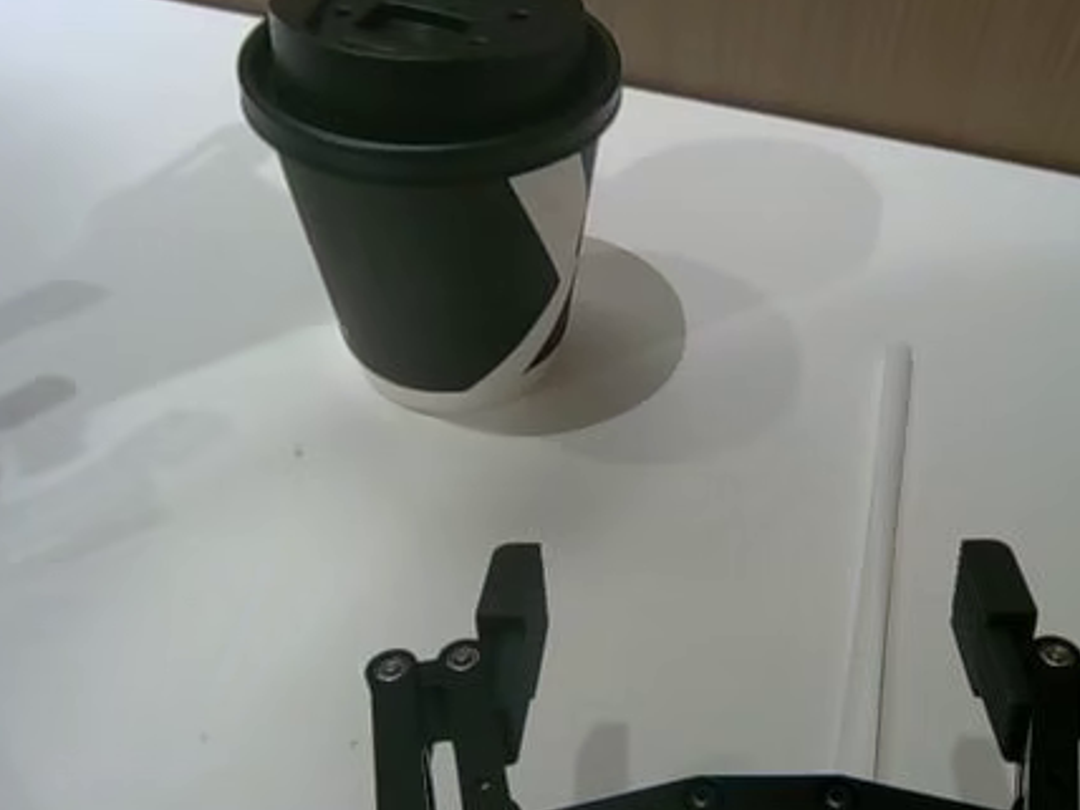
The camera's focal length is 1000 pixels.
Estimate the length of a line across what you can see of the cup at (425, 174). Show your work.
Real size ≈ 8.2 cm
Edges: (304, 229), (618, 89)
Apparent size = √((618 - 304)² + (229 - 89)²) = 344 px
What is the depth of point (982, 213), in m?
0.386
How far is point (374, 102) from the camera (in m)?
0.211
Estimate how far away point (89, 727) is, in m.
0.210
